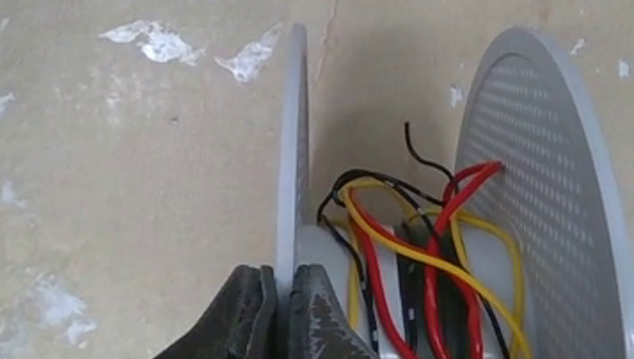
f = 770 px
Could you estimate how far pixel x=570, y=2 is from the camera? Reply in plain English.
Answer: Roughly 314 mm from the viewpoint.
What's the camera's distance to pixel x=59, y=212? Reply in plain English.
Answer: Pixel x=59, y=212 sits about 329 mm away.
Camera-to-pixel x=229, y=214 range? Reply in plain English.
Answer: Roughly 329 mm.
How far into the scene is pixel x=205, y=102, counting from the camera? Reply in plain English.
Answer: Looks like 322 mm.
